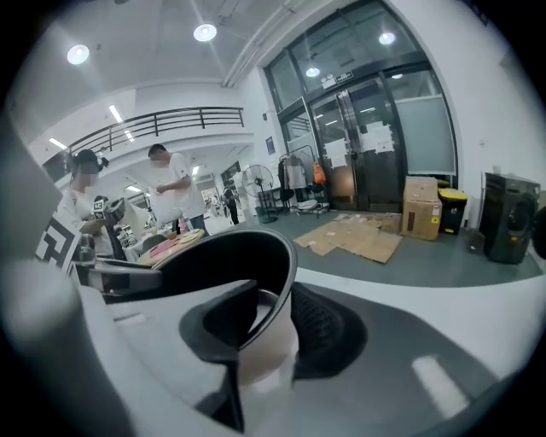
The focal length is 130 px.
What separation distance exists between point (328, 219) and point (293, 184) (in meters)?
1.151

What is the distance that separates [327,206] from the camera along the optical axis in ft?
9.192

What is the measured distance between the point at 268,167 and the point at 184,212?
2.907m

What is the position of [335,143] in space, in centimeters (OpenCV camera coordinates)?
(125.2, -153.4, 225.1)

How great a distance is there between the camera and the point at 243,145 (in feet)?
12.416

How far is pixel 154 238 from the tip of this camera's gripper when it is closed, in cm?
193.5

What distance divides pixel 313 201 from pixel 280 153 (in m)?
1.499

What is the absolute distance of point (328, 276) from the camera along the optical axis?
3.666ft

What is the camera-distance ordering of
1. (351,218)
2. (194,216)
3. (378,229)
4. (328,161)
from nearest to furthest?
(194,216), (378,229), (351,218), (328,161)

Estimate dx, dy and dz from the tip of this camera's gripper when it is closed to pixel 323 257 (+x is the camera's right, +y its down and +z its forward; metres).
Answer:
(0.584, 0.393, 1.302)

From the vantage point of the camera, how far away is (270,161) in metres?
3.465

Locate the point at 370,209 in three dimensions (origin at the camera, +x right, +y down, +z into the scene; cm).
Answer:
(193.5, -19.2, 222.1)

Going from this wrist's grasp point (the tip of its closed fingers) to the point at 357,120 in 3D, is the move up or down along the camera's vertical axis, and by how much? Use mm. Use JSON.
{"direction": "up", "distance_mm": 1832}

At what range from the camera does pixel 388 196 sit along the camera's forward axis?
1878 mm

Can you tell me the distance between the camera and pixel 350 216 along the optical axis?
2.269m

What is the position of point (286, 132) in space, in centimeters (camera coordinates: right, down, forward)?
(32.5, -233.1, 307.6)

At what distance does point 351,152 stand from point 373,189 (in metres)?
0.823

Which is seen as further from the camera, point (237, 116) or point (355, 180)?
point (237, 116)

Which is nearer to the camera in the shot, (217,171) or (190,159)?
(190,159)

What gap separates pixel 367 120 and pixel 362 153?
1.972 ft

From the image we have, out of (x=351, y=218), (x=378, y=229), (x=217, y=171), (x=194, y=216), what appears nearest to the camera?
(x=194, y=216)

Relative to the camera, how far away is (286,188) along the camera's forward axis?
2947mm

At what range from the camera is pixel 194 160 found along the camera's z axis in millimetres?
3843

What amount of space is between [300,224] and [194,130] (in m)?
3.409

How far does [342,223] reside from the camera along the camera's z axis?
2.084 metres

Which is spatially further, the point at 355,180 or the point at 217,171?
the point at 217,171

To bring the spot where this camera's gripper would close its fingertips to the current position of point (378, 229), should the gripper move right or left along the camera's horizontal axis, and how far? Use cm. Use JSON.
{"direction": "right", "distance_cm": 153.5}
